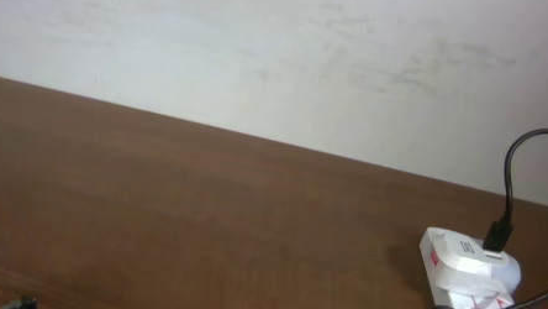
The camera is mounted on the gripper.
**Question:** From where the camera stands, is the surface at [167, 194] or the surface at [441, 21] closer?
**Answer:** surface at [167, 194]

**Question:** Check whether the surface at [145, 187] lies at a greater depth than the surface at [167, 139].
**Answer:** No.

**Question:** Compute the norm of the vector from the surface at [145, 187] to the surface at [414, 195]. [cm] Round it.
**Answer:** 36

